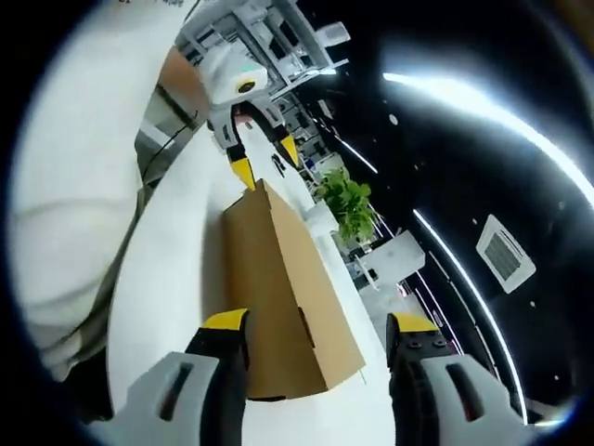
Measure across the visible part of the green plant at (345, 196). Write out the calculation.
Actual size ≈ 36.1 cm
Edge pixels: (329, 171), (370, 235)
Size in pixels = sqrt((370 - 329)^2 + (235 - 171)^2) = 76 px
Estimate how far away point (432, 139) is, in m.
2.30
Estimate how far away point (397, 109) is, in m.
2.59
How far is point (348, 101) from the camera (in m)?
3.91
